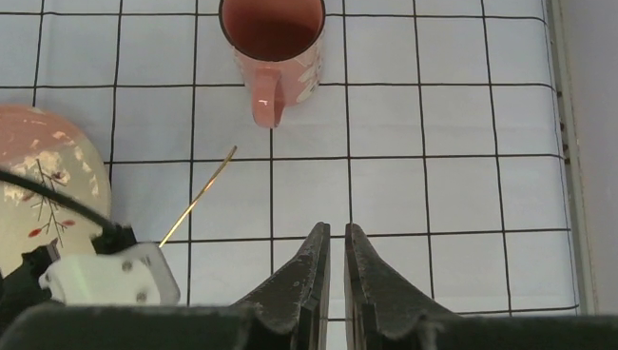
What's the z-distance of the point at (240, 204) from the camera? Round it.
Answer:
about 43 centimeters
Using depth, how far is the point at (600, 146) from the point at (221, 144)? Round it.
Answer:
about 41 centimeters
I'd like the distance from the camera to the point at (279, 6). Round it.
Answer:
about 38 centimeters
How far is the point at (587, 13) from where the picture was taken? Round it.
Answer:
about 44 centimeters
